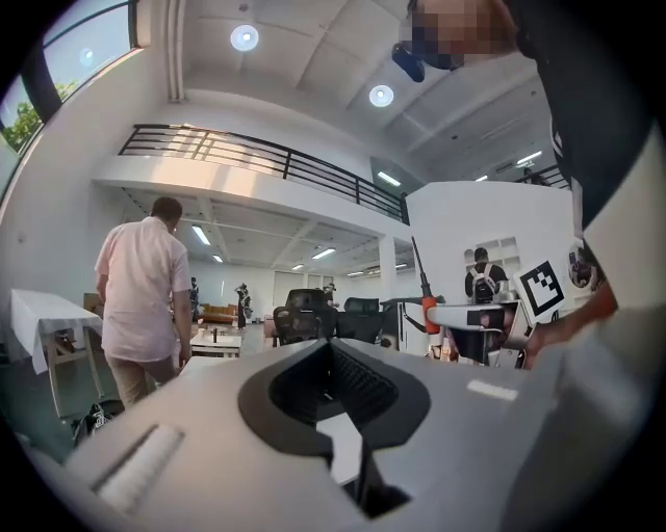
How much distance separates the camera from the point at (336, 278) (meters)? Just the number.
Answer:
5.82
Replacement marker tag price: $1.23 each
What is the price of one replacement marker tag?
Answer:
$1.23 each
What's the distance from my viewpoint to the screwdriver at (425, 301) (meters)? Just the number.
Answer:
0.21
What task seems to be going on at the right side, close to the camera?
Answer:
Someone handling equipment by hand
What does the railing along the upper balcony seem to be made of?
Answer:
The railing seems to be made of dark painted metal.
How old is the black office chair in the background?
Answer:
The photo can't show how old the chair is, so I can't tell.
